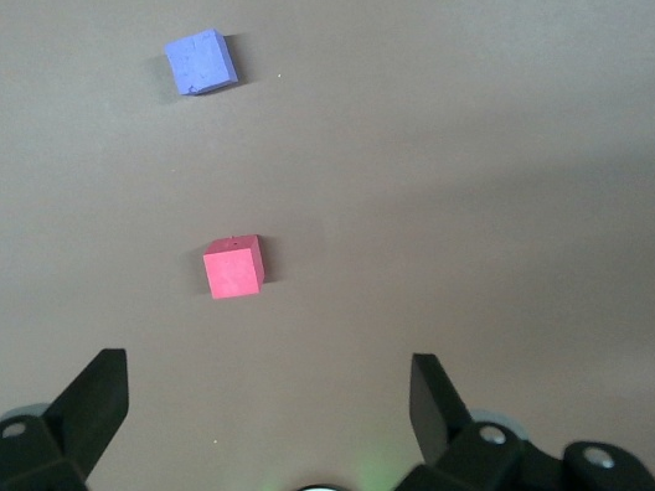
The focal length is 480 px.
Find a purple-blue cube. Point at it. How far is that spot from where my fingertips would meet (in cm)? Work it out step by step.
Where the fingertips would meet: at (270, 380), depth ≈ 16.4 cm
Purple-blue cube: at (201, 62), depth ≈ 54.0 cm
Forward = object depth - fingertip depth = 54.0 - 16.4 = 37.6 cm
Right of the fingertips ≈ -10.1 cm
Down from the fingertips ≈ -21.5 cm
Straight-line distance = sqrt(forward^2 + right^2 + down^2) = sqrt(37.6^2 + (-10.1)^2 + (-21.5)^2) = 44.5 cm
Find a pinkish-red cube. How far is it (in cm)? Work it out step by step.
Position in the image: (235, 264)
Edges: (229, 239), (239, 295)
Apparent size = sqrt((239 - 229)^2 + (295 - 239)^2) = 57 px
Actual size ≈ 7.2 cm
Distance from the camera = focal length * actual size / apparent size = 480 * 7.2 / 57 = 60.6 cm
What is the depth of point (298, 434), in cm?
69.8
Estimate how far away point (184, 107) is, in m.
0.607
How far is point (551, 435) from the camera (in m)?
0.683
